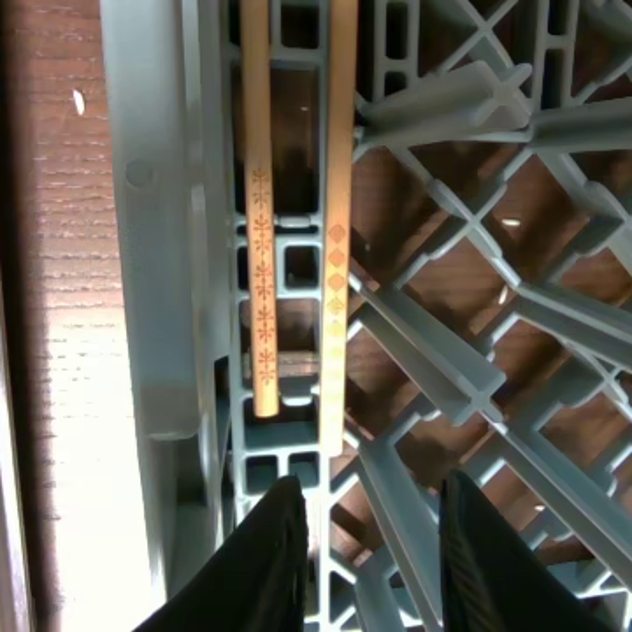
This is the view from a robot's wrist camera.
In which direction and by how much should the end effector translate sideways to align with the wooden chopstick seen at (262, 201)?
Left 0.027 m.
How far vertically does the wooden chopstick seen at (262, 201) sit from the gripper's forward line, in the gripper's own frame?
Up 0.034 m.
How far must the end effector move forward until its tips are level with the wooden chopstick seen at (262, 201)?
~0.084 m.
